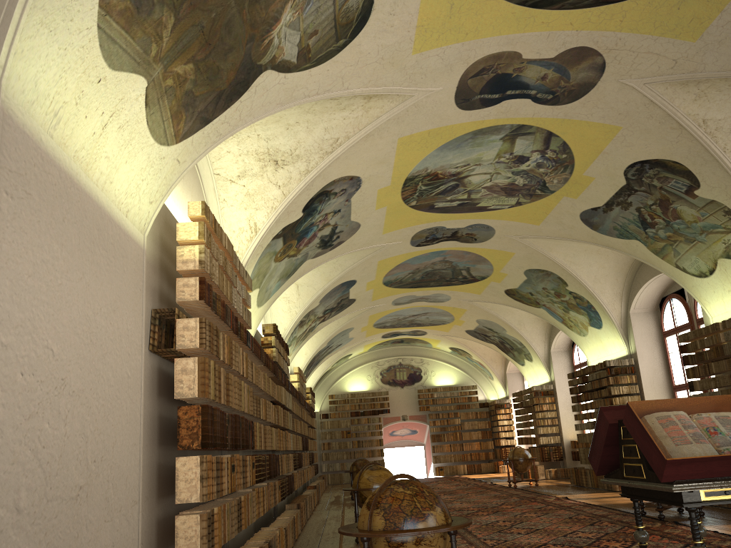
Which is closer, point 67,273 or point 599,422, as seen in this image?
point 67,273

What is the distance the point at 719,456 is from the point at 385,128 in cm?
750

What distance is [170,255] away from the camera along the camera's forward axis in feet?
27.9

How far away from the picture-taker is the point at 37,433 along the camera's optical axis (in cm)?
436

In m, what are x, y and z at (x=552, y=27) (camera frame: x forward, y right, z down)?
(9.29, 2.74, -3.81)

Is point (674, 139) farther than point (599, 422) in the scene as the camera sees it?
Yes

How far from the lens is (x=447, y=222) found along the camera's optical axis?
56.1 feet

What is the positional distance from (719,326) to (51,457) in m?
13.4

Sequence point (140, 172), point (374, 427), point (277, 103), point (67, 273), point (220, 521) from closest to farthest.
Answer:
point (67, 273) → point (140, 172) → point (220, 521) → point (277, 103) → point (374, 427)

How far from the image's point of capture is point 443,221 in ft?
55.8

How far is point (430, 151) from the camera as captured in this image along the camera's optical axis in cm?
1266

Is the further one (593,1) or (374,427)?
(374,427)

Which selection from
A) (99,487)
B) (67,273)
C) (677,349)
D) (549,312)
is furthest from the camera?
(549,312)

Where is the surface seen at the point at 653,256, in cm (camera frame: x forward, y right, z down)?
(1576, 717, -75)

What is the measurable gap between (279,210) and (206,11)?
5578 millimetres

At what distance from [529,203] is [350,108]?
702 cm

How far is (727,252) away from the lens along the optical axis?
44.6ft

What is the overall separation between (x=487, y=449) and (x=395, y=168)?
84.1 feet

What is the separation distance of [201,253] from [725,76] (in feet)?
27.7

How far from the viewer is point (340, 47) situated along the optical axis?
27.0 ft

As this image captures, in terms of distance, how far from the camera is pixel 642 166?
12.9 meters

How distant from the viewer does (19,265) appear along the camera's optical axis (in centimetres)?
426

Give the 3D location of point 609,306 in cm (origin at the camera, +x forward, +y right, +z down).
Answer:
(1971, 761, 62)
